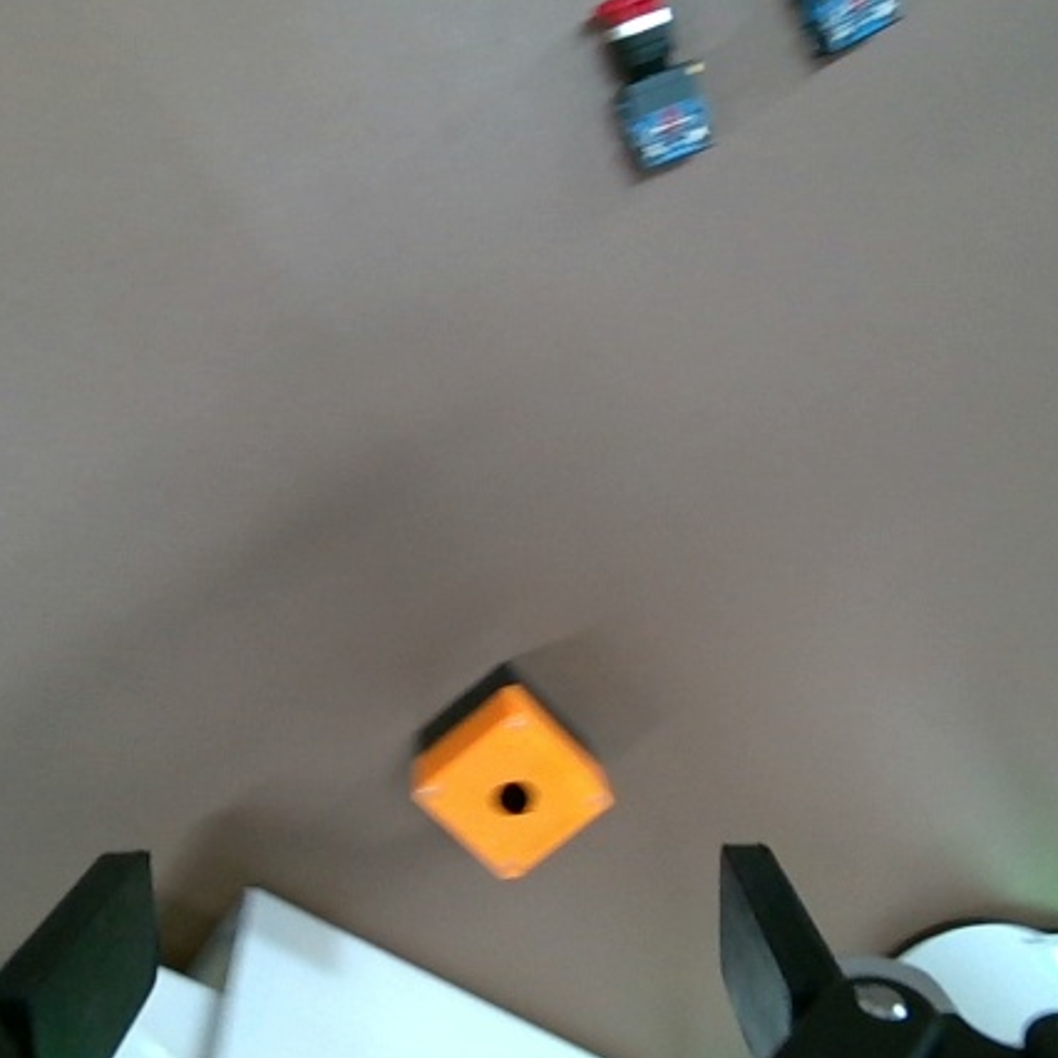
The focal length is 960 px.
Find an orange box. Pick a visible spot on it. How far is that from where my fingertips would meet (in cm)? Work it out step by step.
Where the fingertips would meet: at (436, 865), depth ≈ 16.4 cm
Orange box: at (502, 773), depth ≈ 50.4 cm
Forward = object depth - fingertip depth = 50.4 - 16.4 = 34.0 cm
Right of the fingertips ≈ 1.2 cm
Down from the fingertips ≈ 7.6 cm
Straight-line distance = sqrt(forward^2 + right^2 + down^2) = sqrt(34.0^2 + 1.2^2 + 7.6^2) = 34.9 cm
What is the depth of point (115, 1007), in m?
0.136
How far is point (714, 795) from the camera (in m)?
0.594
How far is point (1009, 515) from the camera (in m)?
0.555
